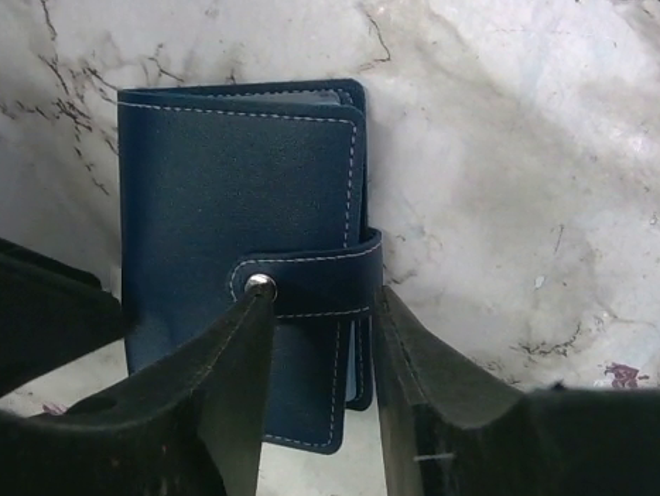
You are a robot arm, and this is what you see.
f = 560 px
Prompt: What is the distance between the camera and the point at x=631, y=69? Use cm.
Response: Somewhere near 14.4 cm.

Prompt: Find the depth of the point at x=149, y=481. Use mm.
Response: It's about 59 mm away.

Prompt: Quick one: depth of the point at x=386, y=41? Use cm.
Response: Roughly 15.5 cm from the viewpoint.

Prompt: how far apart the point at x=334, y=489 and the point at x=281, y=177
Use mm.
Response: They're about 117 mm apart.

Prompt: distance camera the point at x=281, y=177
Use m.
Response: Estimated at 0.148 m.

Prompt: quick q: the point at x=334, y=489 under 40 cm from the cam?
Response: Yes

